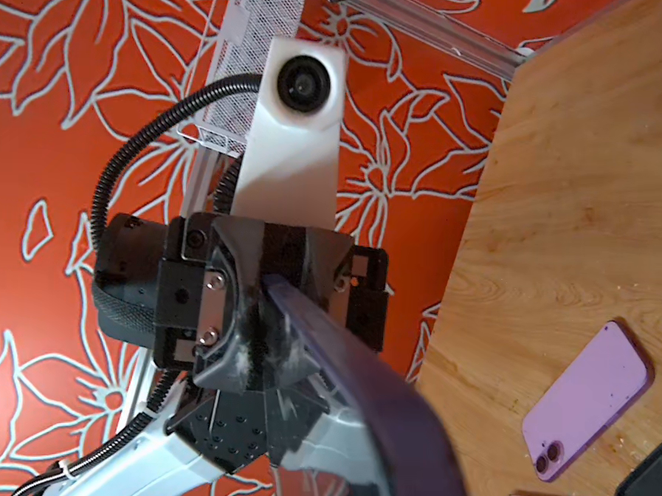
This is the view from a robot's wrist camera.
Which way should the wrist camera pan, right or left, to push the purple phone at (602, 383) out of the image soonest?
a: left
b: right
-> a
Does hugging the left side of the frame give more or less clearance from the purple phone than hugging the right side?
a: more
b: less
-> a
